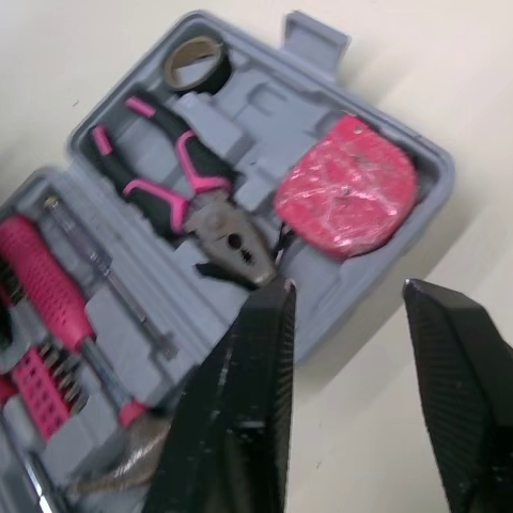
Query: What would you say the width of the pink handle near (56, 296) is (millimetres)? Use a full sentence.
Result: The real-world width of the pink handle near (56, 296) is close to 22 mm.
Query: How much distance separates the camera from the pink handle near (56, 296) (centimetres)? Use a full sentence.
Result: The camera is separated from the pink handle near (56, 296) by 21.3 cm.
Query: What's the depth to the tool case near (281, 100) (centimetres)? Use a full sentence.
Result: The distance from the camera to the tool case near (281, 100) is 21.6 cm.
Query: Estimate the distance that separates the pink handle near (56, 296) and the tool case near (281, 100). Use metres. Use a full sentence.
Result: The direct distance between the pink handle near (56, 296) and the tool case near (281, 100) works out to 0.153 m.
